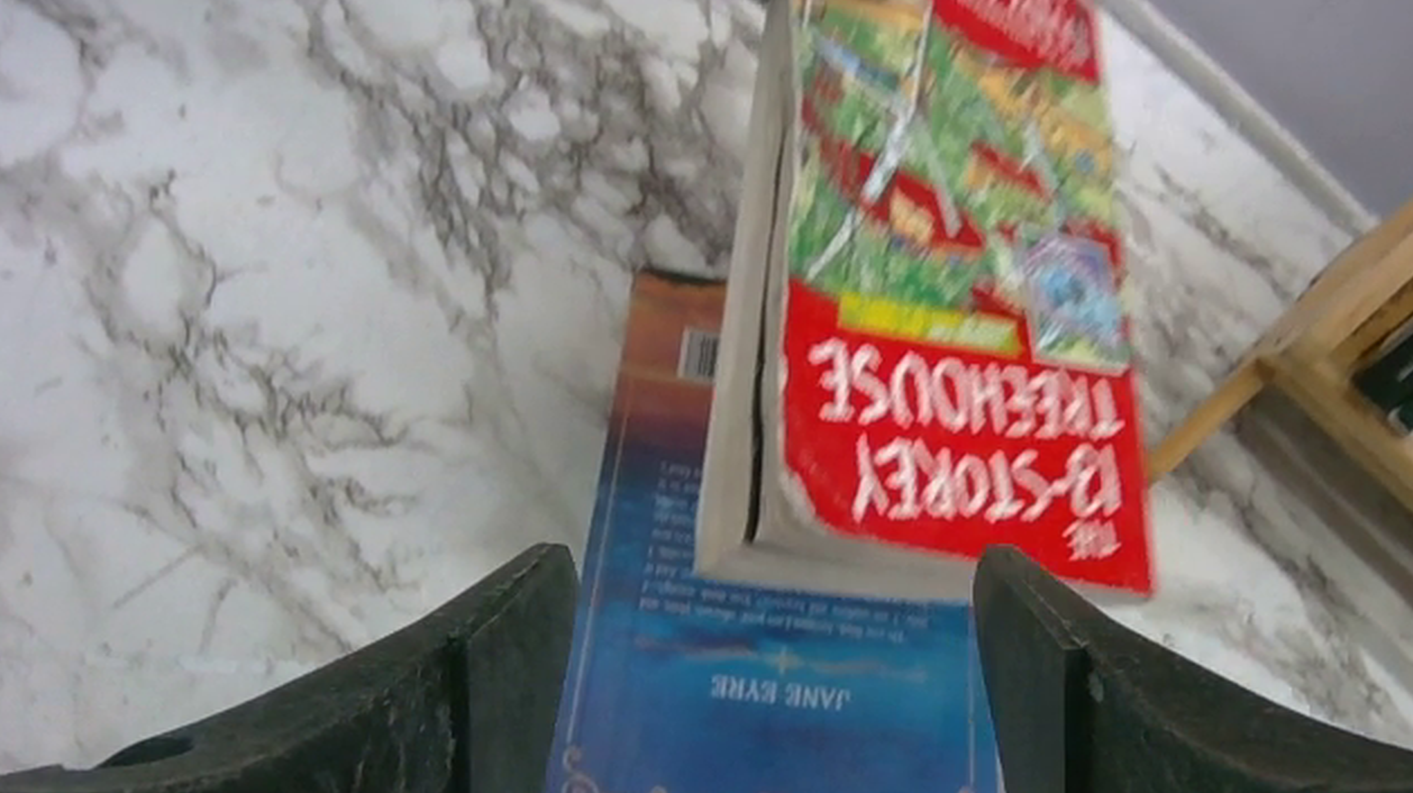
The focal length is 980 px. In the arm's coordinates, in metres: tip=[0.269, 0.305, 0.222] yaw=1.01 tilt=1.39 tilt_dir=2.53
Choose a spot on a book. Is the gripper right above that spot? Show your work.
Book: pixel (922, 436)
Spot straight below the gripper: (639, 775)
Offset right in the picture ≈ 0.040 m
Offset up in the picture ≈ 0.047 m
Picture right, in the arm's axes = (cos(yaw), sin(yaw)) = (cos(1.01), sin(1.01)) = (0.532, 0.847)
Picture up, in the arm's axes = (-sin(yaw), cos(yaw)) = (-0.847, 0.532)
Move = offset right · picture right + offset up · picture up = 0.040 · (0.532, 0.847) + 0.047 · (-0.847, 0.532) = (-0.019, 0.059) m
New position = tip + move = (0.269, 0.305) + (-0.019, 0.059) = (0.250, 0.364) m
Length of the move = √((-0.019)² + 0.059²) = 0.062 m
Lined up (within 0.02 m)? 0.062 ≥ 0.02, so no
